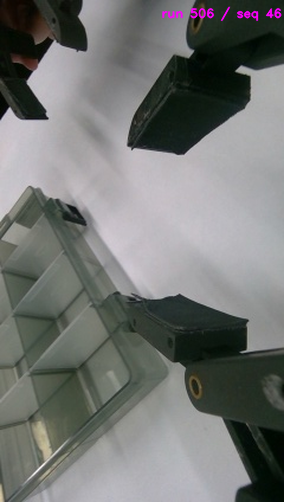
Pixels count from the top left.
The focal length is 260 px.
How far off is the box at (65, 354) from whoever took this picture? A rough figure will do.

From the lens, the box at (65, 354) is about 166 mm away.

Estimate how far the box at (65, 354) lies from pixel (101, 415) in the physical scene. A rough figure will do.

Going straight from pixel (101, 415) to the box at (65, 354) covers 53 mm.

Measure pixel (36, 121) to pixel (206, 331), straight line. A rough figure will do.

The distance of pixel (36, 121) from pixel (206, 331) is about 400 mm.

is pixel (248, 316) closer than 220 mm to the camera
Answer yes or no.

yes

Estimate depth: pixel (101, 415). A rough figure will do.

Pixel (101, 415) is at a depth of 124 mm.

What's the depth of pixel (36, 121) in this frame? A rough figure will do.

Looking through the camera, pixel (36, 121) is about 366 mm away.

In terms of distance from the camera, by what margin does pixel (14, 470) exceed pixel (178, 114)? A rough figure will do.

Behind pixel (178, 114), at a greater camera distance, sits pixel (14, 470), by 104 mm.

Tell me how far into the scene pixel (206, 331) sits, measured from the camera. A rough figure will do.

Measured from the camera, pixel (206, 331) is 68 mm away.

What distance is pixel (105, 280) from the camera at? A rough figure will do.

The camera is separated from pixel (105, 280) by 186 mm.

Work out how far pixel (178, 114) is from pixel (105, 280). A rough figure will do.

Straight-line distance, pixel (178, 114) to pixel (105, 280): 136 mm.

